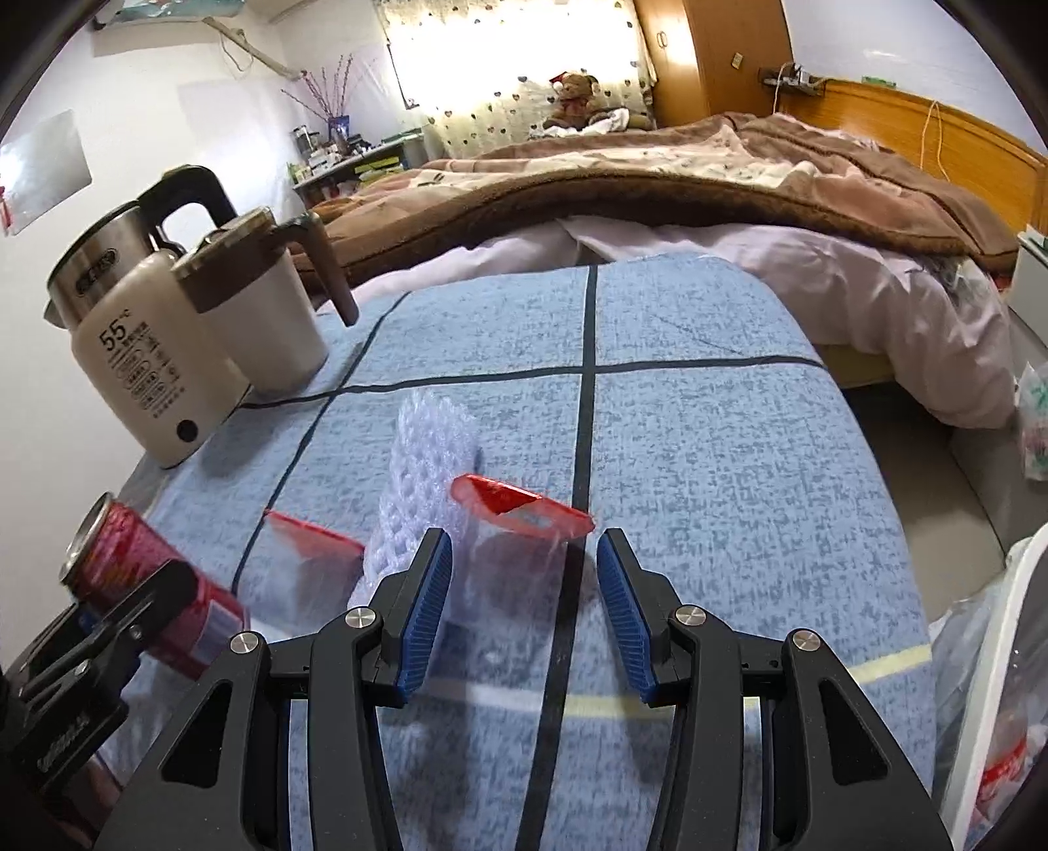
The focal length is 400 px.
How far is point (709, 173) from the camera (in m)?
0.667
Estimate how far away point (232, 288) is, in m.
0.199
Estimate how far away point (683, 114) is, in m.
1.427
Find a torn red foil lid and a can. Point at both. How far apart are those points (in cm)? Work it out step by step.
Torn red foil lid: at (515, 509), depth ~ 11.0 cm
Can: at (216, 616), depth ~ 11.0 cm
Gap across the image ~ 12.5 cm
Depth gap = 11.0 - 11.0 = 0.0 cm
Total distance = sqrt(gap across the image**2 + depth gap**2) = sqrt(12.5**2 + 0.0**2) = 12.5 cm
